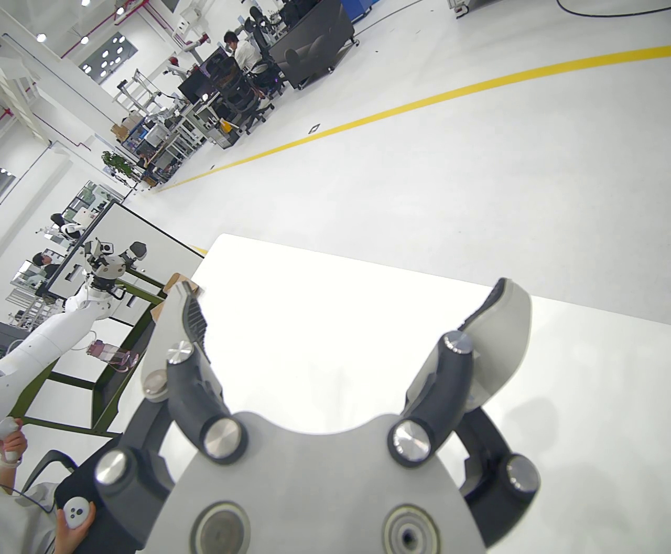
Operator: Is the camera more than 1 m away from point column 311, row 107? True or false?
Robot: true
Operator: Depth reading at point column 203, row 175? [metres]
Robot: 3.92 m
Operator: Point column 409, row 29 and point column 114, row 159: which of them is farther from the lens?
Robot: point column 114, row 159
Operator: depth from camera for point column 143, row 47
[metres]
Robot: 5.10 m
